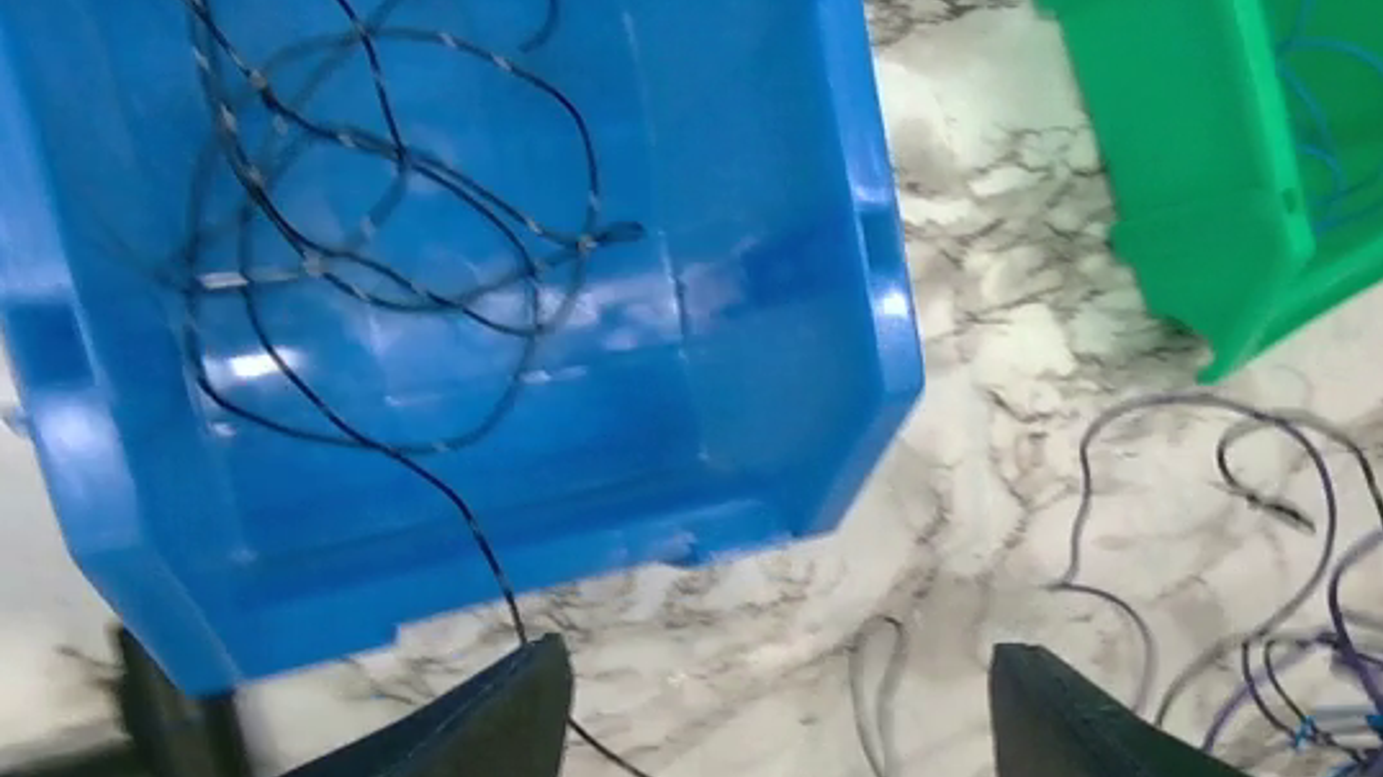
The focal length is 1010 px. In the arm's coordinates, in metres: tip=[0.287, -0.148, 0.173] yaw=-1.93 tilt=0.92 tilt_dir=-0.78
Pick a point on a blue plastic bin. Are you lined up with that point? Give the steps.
Blue plastic bin: at (728, 382)
Going straight down, the gripper lands at: (551, 579)
Offset right in the picture ≈ 0.043 m
Offset up in the picture ≈ 0.056 m
Picture right, in the arm's axes = (cos(yaw), sin(yaw)) = (cos(-1.93), sin(-1.93)) = (-0.352, -0.936)
Picture up, in the arm's axes = (-sin(yaw), cos(yaw)) = (0.936, -0.352)
Move = offset right * picture right + offset up * picture up = 0.043 * (-0.352, -0.936) + 0.056 * (0.936, -0.352) = (0.037, -0.060) m
Goal = tip + move = (0.287, -0.148) + (0.037, -0.060) = (0.324, -0.208) m
Length of the move = sqrt(0.037^2 + (-0.060)^2) = 0.070 m
Lined up (within 0.02 m)? 0.070 >= 0.02, so no
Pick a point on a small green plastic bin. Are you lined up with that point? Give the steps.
Small green plastic bin: at (1214, 93)
Going straight down, the gripper lands at: (551, 579)
Offset right in the picture ≈ 0.188 m
Offset up in the picture ≈ 0.145 m
Picture right, in the arm's axes = (cos(yaw), sin(yaw)) = (cos(-1.93), sin(-1.93)) = (-0.352, -0.936)
Picture up, in the arm's axes = (-sin(yaw), cos(yaw)) = (0.936, -0.352)
Move = offset right * picture right + offset up * picture up = 0.188 * (-0.352, -0.936) + 0.145 * (0.936, -0.352) = (0.070, -0.227) m
Goal = tip + move = (0.287, -0.148) + (0.070, -0.227) = (0.357, -0.375) m
Length of the move = sqrt(0.070^2 + (-0.227)^2) = 0.238 m
Lined up (within 0.02 m)? 0.238 >= 0.02, so no
